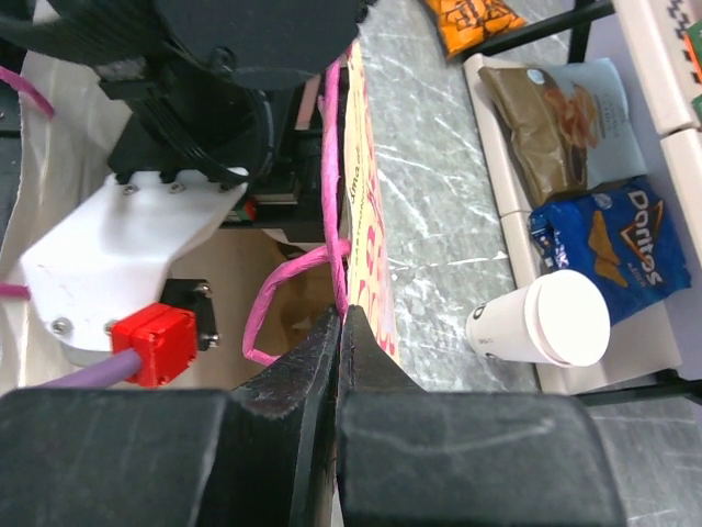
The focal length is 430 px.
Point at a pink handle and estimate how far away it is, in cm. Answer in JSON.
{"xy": [318, 257], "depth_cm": 13.7}
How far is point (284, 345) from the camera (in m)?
0.367
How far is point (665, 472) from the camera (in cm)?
56.8
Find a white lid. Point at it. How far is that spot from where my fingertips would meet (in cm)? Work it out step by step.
Where the fingertips would meet: at (343, 314), depth ~ 14.9 cm
White lid: at (574, 315), depth ~ 39.8 cm
Ahead = object depth - fingertip depth = 39.8 - 14.9 = 24.9 cm
Right of the fingertips ~ 20.5 cm
Down from the fingertips ~ 3.2 cm
Distance = sqrt(ahead**2 + right**2 + down**2) = sqrt(24.9**2 + 20.5**2 + 3.2**2) = 32.4 cm
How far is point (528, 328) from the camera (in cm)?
39.2
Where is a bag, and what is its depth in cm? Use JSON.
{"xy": [235, 271], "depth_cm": 32.7}
